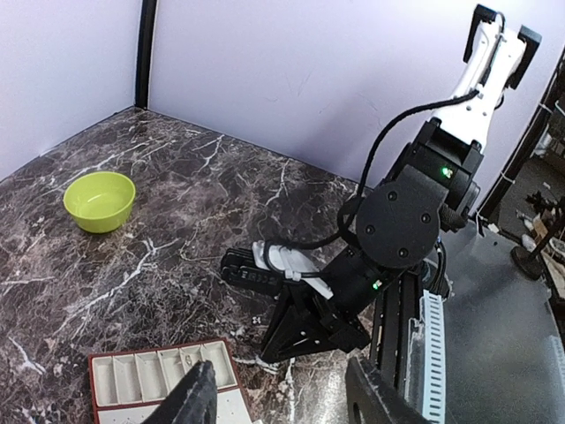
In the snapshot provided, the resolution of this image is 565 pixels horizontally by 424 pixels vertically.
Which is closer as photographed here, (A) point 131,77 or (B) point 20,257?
(B) point 20,257

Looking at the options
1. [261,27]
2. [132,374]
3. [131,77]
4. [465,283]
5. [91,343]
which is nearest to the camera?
[132,374]

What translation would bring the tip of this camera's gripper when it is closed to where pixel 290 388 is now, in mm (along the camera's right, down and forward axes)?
(15, 145, 213)

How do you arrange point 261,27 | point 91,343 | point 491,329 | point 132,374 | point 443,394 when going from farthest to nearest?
point 261,27
point 491,329
point 443,394
point 91,343
point 132,374

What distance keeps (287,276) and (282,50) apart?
0.587 m

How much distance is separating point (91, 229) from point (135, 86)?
581 mm

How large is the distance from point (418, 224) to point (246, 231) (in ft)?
1.081

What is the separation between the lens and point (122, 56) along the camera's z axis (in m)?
0.664

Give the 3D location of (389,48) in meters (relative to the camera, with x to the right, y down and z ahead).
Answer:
(0.248, -0.357, 0.559)

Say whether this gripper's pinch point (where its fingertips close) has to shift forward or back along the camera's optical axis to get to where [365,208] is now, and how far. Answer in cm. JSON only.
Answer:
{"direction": "forward", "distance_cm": 10.9}

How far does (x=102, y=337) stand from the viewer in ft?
0.957

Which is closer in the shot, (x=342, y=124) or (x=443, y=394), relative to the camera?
(x=443, y=394)

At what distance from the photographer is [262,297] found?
1.301ft

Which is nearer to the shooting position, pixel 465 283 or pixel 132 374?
pixel 132 374

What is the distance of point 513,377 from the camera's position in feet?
1.128

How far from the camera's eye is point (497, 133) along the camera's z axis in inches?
22.42

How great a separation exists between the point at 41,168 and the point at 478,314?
87.9 cm

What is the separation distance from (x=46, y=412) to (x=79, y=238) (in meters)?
0.254

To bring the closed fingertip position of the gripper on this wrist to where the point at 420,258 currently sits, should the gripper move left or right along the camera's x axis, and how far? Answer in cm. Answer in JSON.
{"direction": "right", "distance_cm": 9.5}

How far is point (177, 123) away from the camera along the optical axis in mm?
725

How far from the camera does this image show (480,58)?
0.809 ft

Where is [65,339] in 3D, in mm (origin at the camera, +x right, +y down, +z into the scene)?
(-244, 147, 273)

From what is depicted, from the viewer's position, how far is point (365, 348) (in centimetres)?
36.3

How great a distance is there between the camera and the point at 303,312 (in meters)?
0.255

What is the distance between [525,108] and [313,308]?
68.3cm

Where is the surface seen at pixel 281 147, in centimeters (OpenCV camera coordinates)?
(1.5, -17.4, 78.6)

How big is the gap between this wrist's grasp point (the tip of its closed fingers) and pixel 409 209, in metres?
0.144
